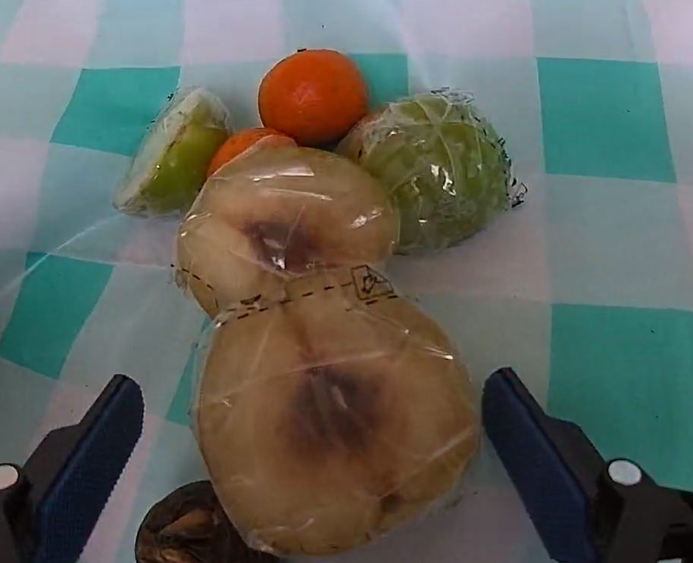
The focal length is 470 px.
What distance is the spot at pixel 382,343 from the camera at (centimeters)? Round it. 10cm
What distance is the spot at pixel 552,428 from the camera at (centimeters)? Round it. 8cm
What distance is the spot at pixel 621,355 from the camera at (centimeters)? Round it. 12cm
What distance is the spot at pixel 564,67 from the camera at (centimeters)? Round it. 17cm
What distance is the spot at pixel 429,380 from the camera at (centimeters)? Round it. 10cm
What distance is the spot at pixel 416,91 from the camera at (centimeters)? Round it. 19cm
